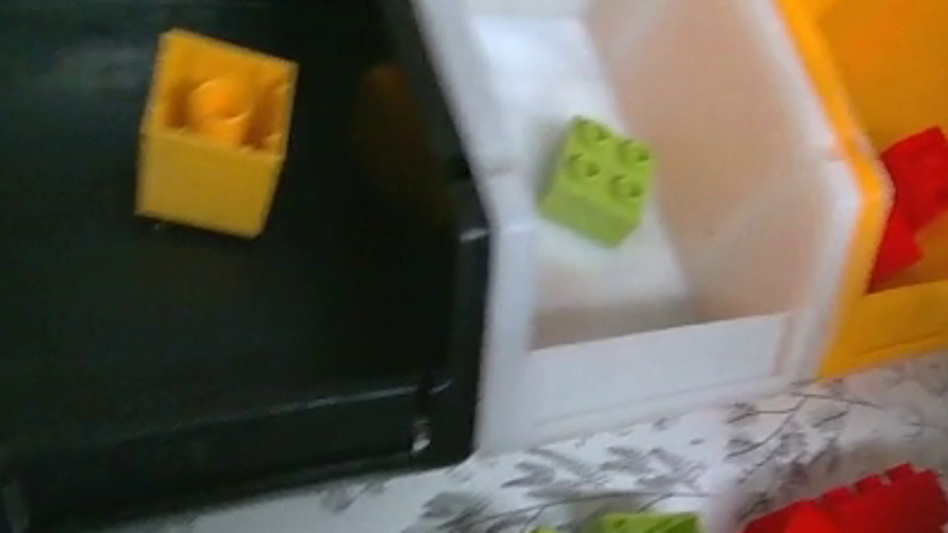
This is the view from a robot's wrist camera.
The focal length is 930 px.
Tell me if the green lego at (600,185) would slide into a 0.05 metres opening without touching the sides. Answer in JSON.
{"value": true}
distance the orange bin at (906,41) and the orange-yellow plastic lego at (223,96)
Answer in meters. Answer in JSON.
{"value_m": 0.276}
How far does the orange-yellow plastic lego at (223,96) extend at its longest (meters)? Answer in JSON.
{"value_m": 0.049}
